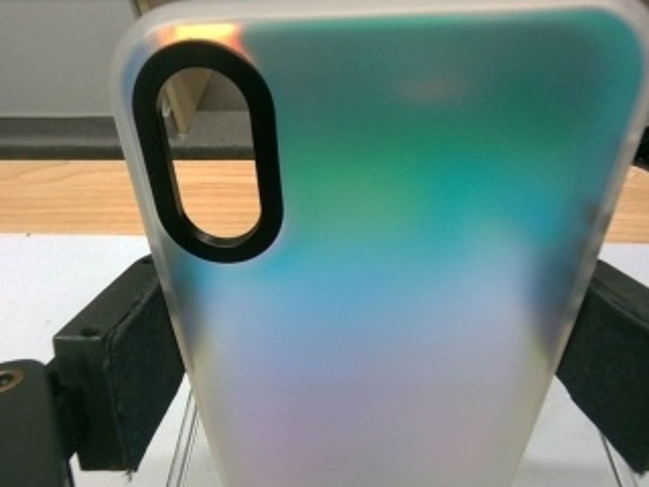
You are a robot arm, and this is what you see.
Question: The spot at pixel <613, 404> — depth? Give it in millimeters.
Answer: I'd say 75 millimeters.

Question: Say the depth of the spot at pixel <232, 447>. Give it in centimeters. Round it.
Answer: Its depth is about 10 centimeters.

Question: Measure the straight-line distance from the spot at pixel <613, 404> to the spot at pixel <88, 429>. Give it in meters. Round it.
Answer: Looks like 0.09 meters.

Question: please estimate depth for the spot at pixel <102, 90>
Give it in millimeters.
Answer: 1308 millimeters or so.

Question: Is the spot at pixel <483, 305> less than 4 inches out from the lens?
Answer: Yes

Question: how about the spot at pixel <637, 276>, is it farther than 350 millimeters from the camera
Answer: No

